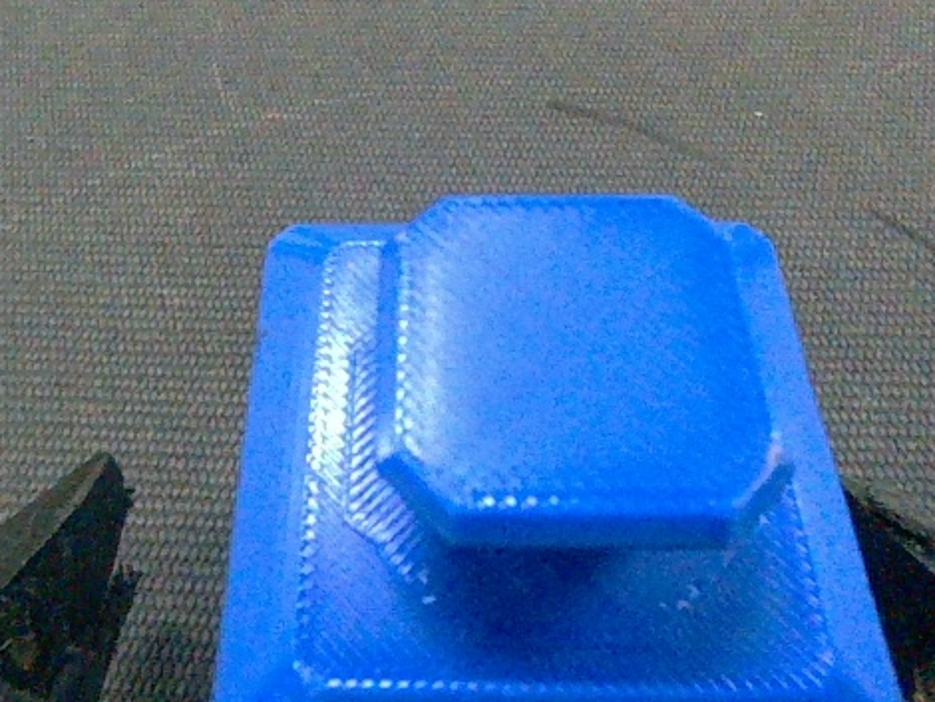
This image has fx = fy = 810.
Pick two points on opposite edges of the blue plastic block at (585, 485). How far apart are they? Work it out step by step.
True size ≈ 5.3 cm
Edge pixels: (241, 485), (836, 485)
Apparent size = 836 - 241 = 595 px
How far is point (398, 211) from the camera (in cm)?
15.6
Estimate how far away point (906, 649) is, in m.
0.080
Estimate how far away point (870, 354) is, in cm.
13.6
